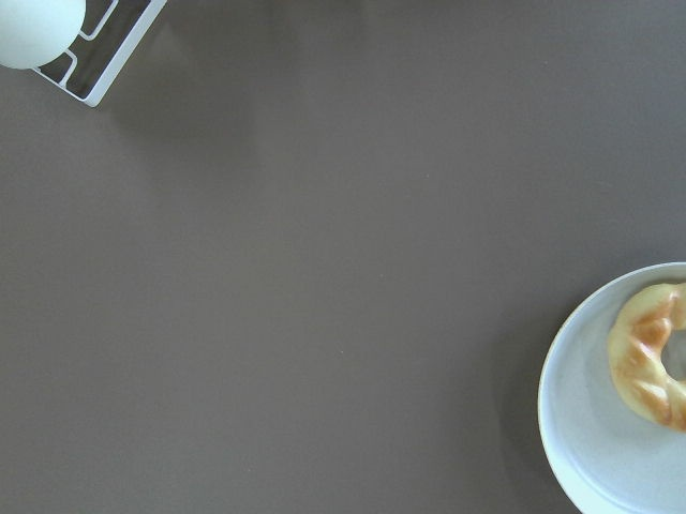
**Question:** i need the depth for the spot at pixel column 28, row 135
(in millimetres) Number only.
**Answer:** 396

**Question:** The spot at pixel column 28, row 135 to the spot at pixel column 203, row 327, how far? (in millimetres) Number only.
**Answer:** 209

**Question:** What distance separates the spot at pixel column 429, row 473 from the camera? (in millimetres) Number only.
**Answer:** 365

